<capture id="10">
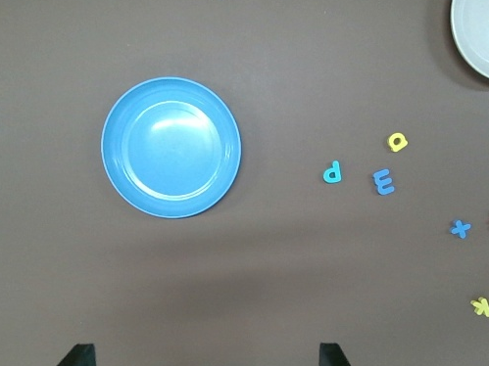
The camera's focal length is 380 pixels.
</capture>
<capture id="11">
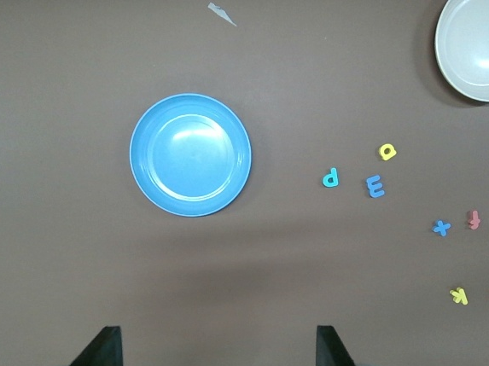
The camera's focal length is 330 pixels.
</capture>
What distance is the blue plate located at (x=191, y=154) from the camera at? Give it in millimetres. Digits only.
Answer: 555
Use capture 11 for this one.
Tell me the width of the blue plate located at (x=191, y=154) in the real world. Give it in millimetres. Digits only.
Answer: 200
